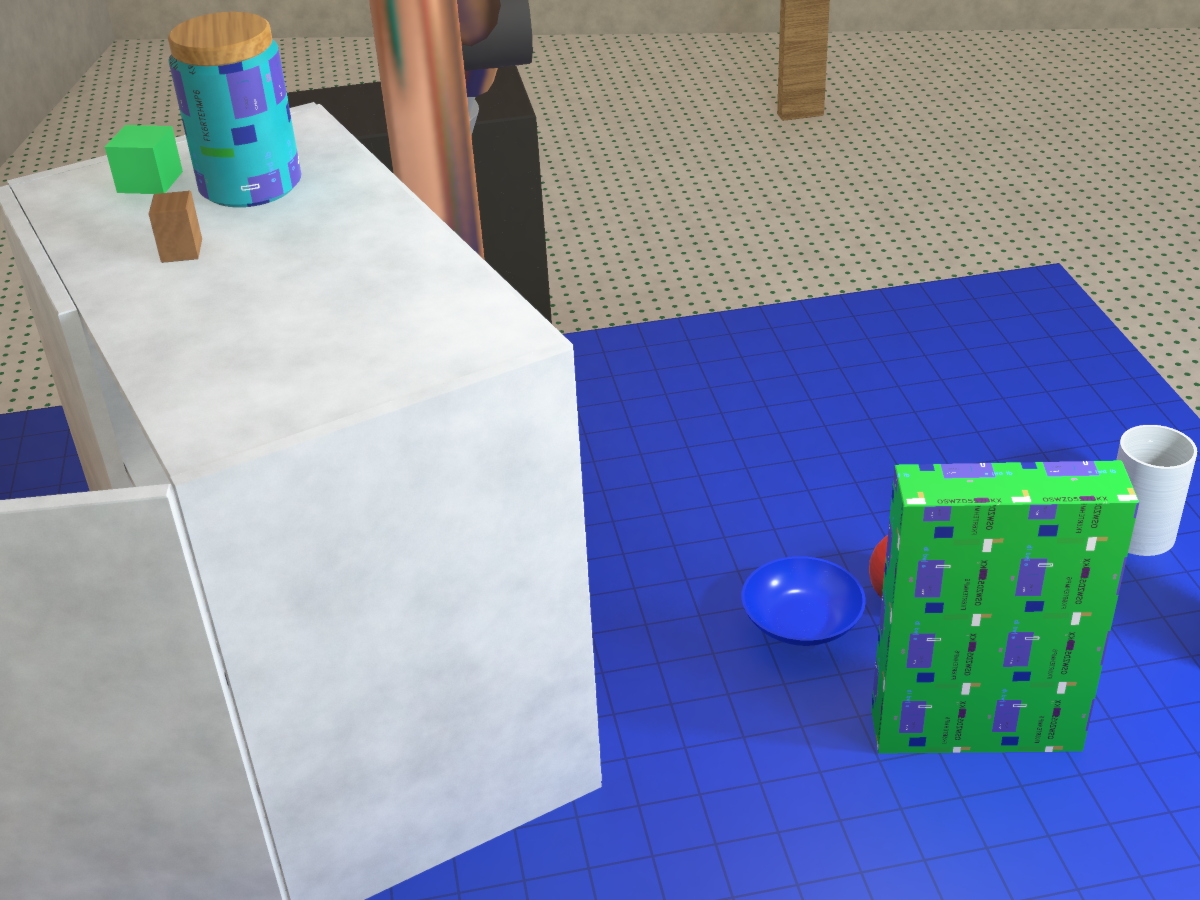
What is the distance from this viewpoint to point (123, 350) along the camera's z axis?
3.430ft

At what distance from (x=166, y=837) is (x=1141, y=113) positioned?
3775 mm

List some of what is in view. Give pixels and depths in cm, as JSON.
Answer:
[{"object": "mug", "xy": [1157, 483], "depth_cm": 145.0}, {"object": "jar", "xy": [234, 108], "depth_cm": 115.6}]

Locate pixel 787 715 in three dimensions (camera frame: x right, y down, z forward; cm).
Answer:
(17.2, 24.4, 135.4)

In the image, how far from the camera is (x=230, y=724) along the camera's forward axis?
103.2 cm

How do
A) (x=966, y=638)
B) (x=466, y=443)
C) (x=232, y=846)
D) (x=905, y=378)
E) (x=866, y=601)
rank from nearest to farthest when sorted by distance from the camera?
(x=466, y=443), (x=232, y=846), (x=966, y=638), (x=866, y=601), (x=905, y=378)

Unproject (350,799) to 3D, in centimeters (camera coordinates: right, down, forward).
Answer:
(-19.4, 27.1, 114.3)

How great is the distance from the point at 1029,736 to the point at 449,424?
0.624 m

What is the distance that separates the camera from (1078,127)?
4.094 metres

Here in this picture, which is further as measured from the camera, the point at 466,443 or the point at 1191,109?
the point at 1191,109

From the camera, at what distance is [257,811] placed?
1.090 meters

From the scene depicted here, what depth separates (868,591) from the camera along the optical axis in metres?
1.481

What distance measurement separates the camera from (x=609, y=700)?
1.379 m

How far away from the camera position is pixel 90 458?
51.05 inches

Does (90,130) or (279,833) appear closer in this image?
(279,833)

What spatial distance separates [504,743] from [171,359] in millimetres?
412

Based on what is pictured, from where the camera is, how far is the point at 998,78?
438.1cm

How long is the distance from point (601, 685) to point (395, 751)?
30.0cm
